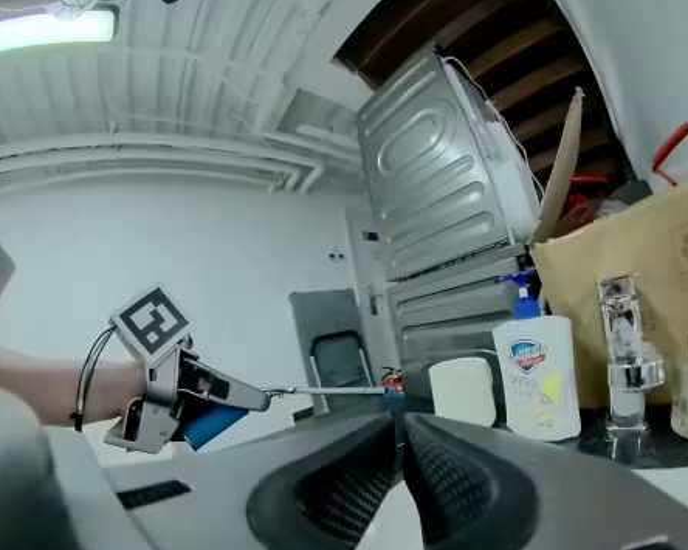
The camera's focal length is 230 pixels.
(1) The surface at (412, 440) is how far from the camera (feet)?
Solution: 0.3 ft.
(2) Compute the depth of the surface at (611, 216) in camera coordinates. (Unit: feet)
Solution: 0.5 ft.
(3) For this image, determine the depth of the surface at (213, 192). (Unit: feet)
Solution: 7.0 ft.
